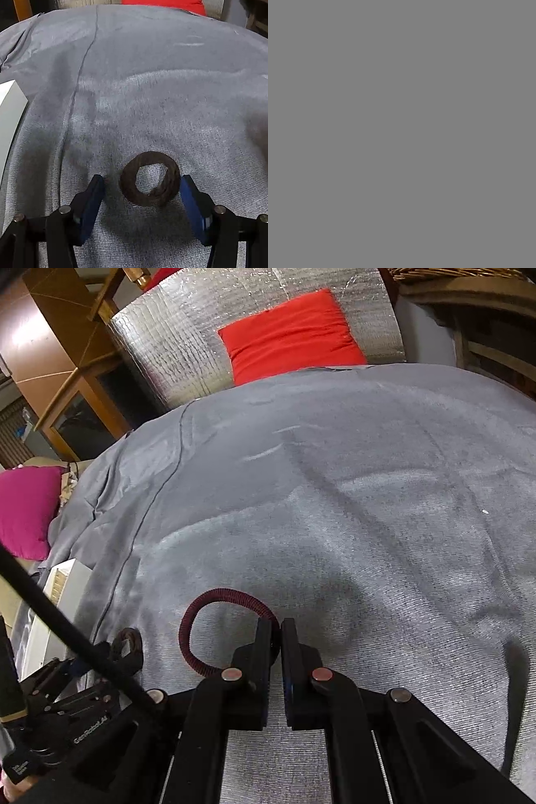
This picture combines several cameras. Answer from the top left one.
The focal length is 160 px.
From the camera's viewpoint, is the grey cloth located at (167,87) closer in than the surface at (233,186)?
no
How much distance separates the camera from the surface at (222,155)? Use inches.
5.3 inches or so.
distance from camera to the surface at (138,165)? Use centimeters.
Close to 13.4 centimeters.
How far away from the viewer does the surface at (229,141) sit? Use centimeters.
Depth: 14.3 centimeters.
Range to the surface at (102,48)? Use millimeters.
Maybe 302 millimeters.
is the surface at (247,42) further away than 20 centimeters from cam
yes
